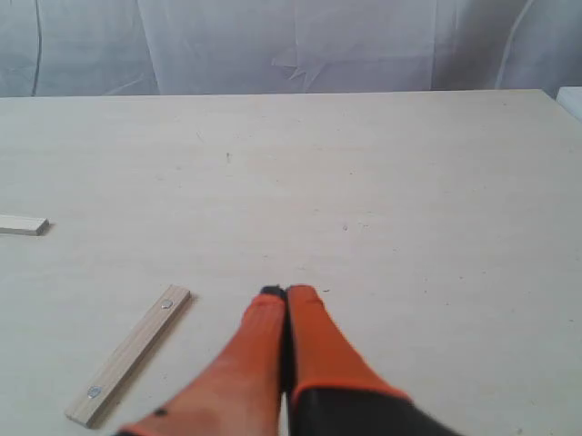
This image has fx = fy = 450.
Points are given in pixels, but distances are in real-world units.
Going straight from the spot at pixel x=261, y=155 to the spot at pixel x=127, y=17 covers 39 cm.
Of the two, the spot at pixel x=259, y=321 and the spot at pixel x=127, y=17, the farther is the spot at pixel x=127, y=17.
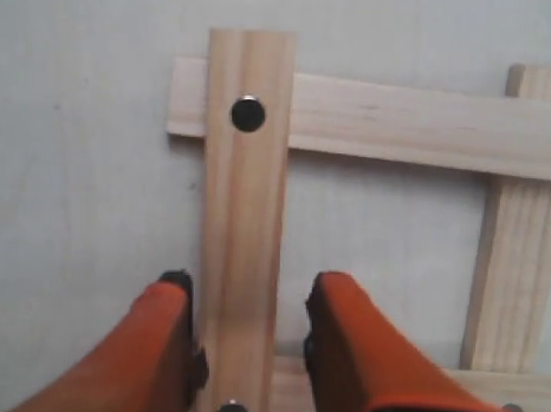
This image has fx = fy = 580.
Going straight from the spot at pixel x=59, y=123 to the spot at pixel x=318, y=0 covers 7 cm.
Of the two, the spot at pixel x=467, y=197 and the spot at pixel x=318, y=0, the farther is the spot at pixel x=467, y=197.
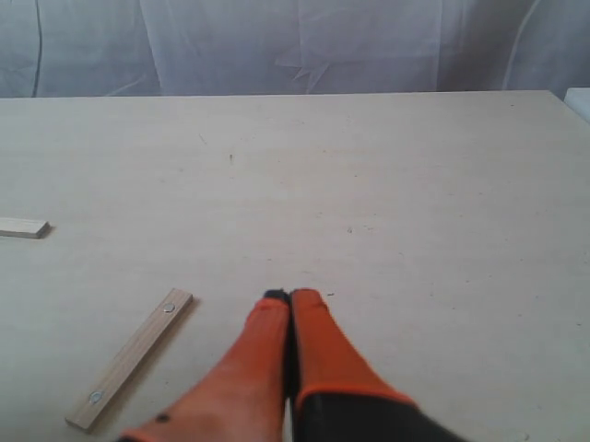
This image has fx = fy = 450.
Going straight from the spot at pixel x=342, y=195 to the spot at pixel x=312, y=249 covers 9 cm.
Of the two, the spot at pixel x=157, y=374 and the spot at pixel x=312, y=249, the farther is the spot at pixel x=312, y=249.
